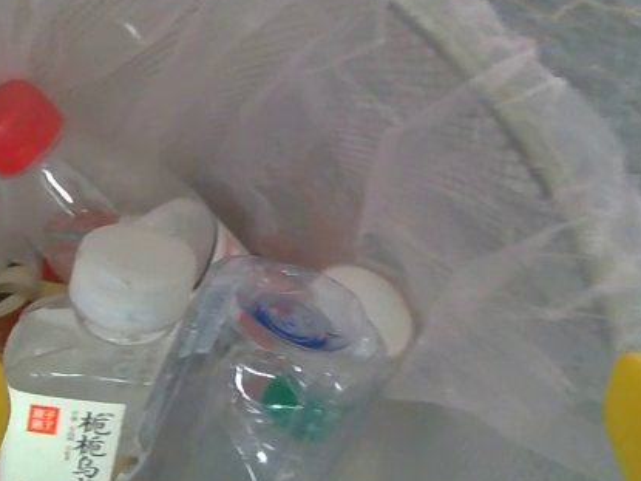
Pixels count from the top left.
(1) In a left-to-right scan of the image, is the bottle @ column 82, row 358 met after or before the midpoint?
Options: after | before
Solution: before
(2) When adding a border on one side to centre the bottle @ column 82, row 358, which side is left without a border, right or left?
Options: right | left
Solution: right
